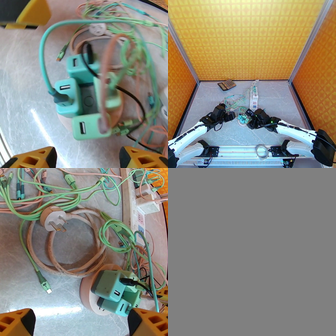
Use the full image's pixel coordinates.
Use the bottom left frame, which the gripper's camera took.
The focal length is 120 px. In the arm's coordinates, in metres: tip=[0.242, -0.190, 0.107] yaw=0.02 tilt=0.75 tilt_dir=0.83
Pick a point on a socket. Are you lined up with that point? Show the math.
Socket: pixel (87, 293)
Where the gripper would land, going straight down: (48, 290)
Error right in the image ≈ 0.057 m
Error up in the image ≈ -0.006 m
Image right, in the arm's axes = (cos(yaw), sin(yaw)) = (cos(0.02), sin(0.02)) = (1.000, 0.020)
Image up, in the arm's axes = (-sin(yaw), cos(yaw)) = (-0.020, 1.000)
Move = error right * image right + error up * image up = 0.057 * (1.000, 0.020) + (-0.006) * (-0.020, 1.000) = (0.057, -0.005) m
New position = tip + move = (0.242, -0.190) + (0.057, -0.005) = (0.299, -0.195) m
Length of the move = sqrt(0.057^2 + (-0.005)^2) = 0.057 m
Lined up (within 0.02 m)? 0.057 >= 0.02, so no
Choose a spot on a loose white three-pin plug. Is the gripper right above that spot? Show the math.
Loose white three-pin plug: pixel (52, 220)
Where the gripper would land, going straight down: (48, 290)
Error right in the image ≈ -0.003 m
Error up in the image ≈ 0.098 m
Image right, in the arm's axes = (cos(yaw), sin(yaw)) = (cos(0.02), sin(0.02)) = (1.000, 0.020)
Image up, in the arm's axes = (-sin(yaw), cos(yaw)) = (-0.020, 1.000)
Move = error right * image right + error up * image up = -0.003 * (1.000, 0.020) + 0.098 * (-0.020, 1.000) = (-0.005, 0.098) m
New position = tip + move = (0.242, -0.190) + (-0.005, 0.098) = (0.237, -0.092) m
Length of the move = sqrt((-0.005)^2 + 0.098^2) = 0.098 m
Lined up (within 0.02 m)? 0.098 >= 0.02, so no
